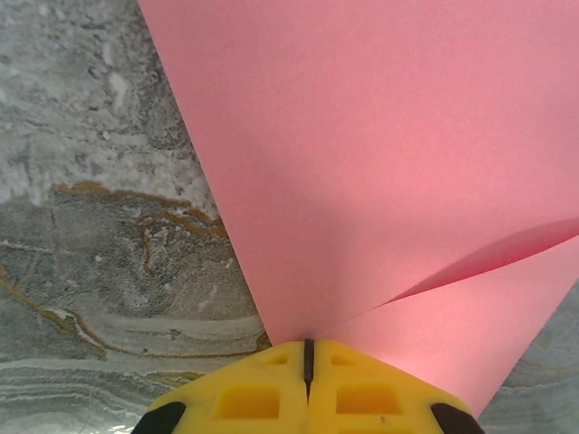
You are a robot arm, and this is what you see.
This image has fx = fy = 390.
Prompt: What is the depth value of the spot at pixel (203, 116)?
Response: ~6.7 cm

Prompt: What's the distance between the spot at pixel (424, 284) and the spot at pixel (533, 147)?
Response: ~4.1 cm

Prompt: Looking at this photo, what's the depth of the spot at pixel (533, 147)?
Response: ~9.0 cm

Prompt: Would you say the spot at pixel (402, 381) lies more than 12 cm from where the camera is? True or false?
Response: false

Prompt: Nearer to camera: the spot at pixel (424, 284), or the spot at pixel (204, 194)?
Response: the spot at pixel (204, 194)

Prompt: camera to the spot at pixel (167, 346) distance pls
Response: ~8.2 cm

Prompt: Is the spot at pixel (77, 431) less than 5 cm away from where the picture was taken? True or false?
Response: false

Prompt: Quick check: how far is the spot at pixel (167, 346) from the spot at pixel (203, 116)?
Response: ~4.8 cm

